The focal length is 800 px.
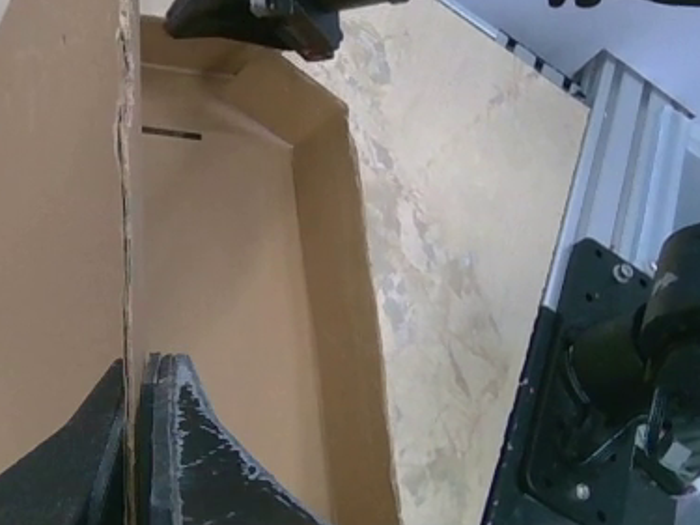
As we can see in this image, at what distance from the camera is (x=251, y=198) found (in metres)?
0.481

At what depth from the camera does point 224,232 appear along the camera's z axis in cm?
46.4

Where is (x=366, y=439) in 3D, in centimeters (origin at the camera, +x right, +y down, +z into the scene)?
(0.7, 9.2, 42.8)

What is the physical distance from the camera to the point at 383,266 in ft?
1.734

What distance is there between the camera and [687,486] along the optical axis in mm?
567

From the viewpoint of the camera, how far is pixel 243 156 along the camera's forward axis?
0.488m

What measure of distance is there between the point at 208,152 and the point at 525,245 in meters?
0.247

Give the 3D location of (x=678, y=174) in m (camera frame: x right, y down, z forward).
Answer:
(0.261, -0.072, 0.709)

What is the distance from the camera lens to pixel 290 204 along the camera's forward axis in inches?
19.41

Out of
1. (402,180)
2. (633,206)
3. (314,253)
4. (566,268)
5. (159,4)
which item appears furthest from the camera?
(633,206)

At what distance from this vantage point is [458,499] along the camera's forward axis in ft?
1.608

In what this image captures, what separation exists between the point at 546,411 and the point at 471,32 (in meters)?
0.307

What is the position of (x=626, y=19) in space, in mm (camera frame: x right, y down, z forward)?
(221, -200, 702)

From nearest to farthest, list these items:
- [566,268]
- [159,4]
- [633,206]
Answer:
[159,4] < [566,268] < [633,206]

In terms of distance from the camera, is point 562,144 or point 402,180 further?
point 562,144

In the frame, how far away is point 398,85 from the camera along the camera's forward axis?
600mm

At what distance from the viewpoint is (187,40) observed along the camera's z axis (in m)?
0.444

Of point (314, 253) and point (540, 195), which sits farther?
point (540, 195)

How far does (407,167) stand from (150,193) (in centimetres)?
19.8

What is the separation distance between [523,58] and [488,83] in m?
0.078

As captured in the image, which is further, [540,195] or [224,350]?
[540,195]

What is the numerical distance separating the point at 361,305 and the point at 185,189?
0.121 m

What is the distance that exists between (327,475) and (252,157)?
0.628 ft
